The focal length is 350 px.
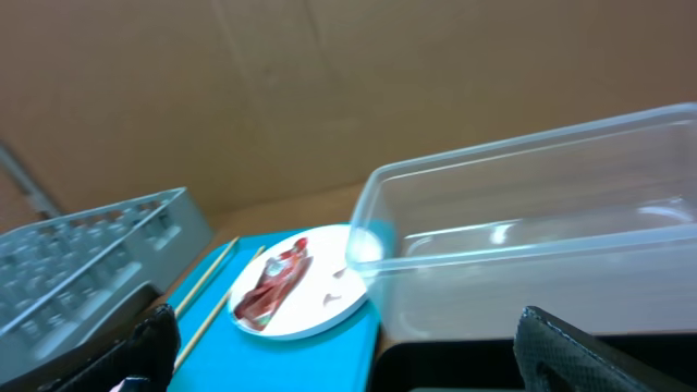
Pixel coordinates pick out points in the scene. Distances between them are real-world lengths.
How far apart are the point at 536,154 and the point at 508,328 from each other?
19.2 centimetres

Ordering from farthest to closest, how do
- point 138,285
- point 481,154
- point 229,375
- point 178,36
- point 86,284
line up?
1. point 178,36
2. point 138,285
3. point 86,284
4. point 481,154
5. point 229,375

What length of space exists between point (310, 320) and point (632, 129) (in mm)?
370

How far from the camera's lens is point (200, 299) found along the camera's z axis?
46.9cm

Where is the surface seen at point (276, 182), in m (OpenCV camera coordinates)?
(-0.134, -0.024, 0.688)

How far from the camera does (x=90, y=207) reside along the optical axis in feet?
2.738

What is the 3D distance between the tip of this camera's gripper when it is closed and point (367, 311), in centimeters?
27.2

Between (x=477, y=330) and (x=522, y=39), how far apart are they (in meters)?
0.417

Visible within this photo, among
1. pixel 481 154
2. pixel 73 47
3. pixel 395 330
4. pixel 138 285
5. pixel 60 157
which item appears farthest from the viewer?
pixel 60 157

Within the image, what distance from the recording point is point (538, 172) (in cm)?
37.9

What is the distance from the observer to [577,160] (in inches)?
14.38

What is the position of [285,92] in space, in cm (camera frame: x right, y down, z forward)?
(-10.0, -17.3, 59.6)

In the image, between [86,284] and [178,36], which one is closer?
[86,284]

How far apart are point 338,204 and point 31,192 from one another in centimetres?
79.6

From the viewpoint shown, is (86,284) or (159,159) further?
(159,159)

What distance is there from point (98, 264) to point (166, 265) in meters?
0.103

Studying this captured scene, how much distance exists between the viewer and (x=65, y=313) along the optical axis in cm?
40.5

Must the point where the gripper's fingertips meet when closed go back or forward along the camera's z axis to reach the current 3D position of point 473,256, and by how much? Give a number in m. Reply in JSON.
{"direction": "forward", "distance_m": 0.146}

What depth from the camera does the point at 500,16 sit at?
0.488m

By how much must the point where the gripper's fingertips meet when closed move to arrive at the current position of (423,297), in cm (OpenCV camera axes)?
(6.1, 4.6, 18.0)

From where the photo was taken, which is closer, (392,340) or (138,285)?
(392,340)

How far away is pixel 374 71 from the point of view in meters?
0.554

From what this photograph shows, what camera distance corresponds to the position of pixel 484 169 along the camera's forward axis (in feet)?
1.282

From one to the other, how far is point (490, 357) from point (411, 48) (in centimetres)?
43.8

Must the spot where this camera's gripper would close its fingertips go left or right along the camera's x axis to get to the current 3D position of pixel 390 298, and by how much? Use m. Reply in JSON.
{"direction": "right", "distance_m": 0.037}

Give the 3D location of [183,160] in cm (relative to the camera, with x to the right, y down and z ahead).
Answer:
(-32.5, -6.8, 70.6)

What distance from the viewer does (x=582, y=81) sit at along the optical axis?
0.507 metres
